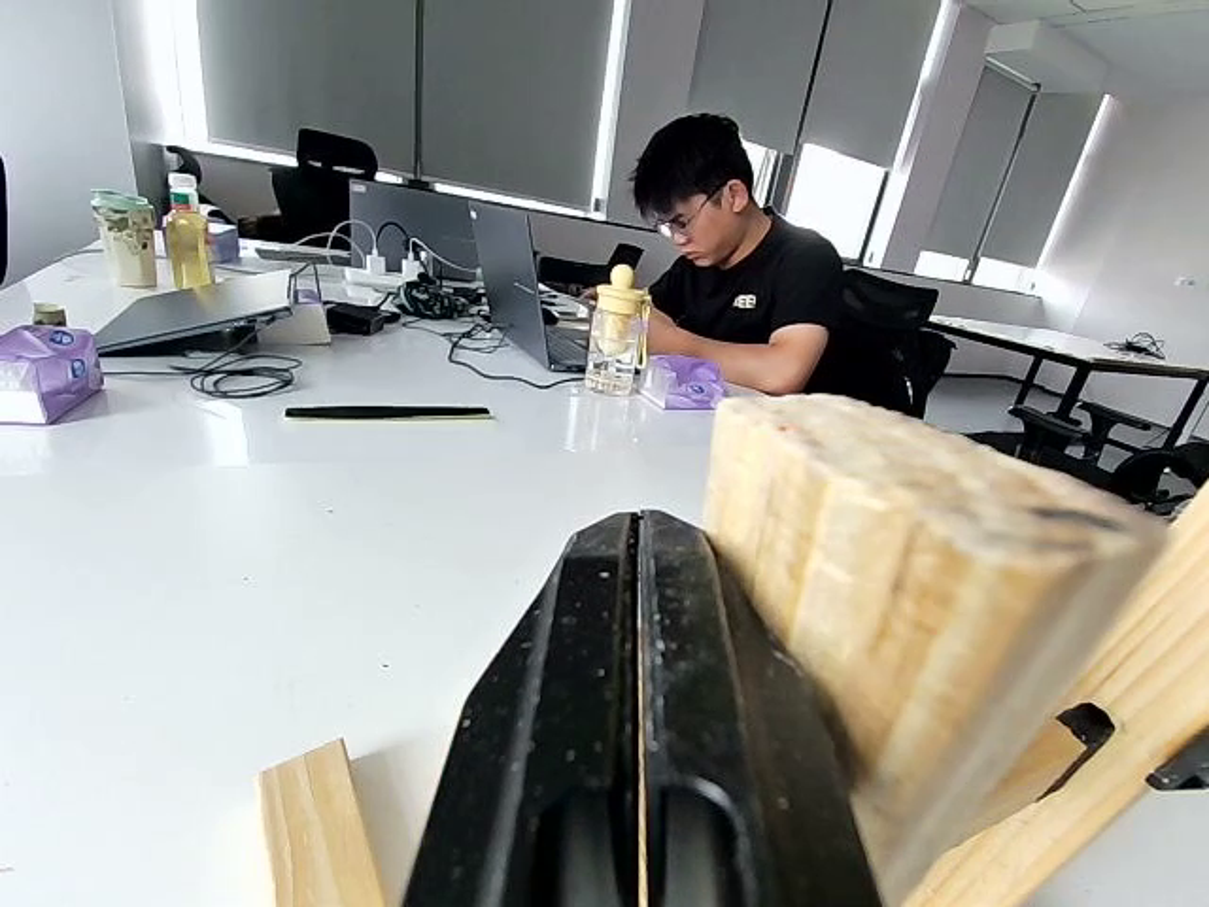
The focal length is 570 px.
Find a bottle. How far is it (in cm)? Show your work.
Pixel: (618, 320)
Opposite edges: (612, 393), (625, 265)
Apparent size = √((625 − 612)² + (393 − 265)²) = 129 px
True size ≈ 18.4 cm
Distance from the camera = focal length × true size / apparent size = 570 × 18.4 / 129 = 81.3 cm
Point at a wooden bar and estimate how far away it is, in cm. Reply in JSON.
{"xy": [941, 577], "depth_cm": 6.0}
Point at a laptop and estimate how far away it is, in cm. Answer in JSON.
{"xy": [501, 227], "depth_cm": 94.1}
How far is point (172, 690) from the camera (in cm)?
28.3
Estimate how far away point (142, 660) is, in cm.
29.6
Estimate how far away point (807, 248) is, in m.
1.11
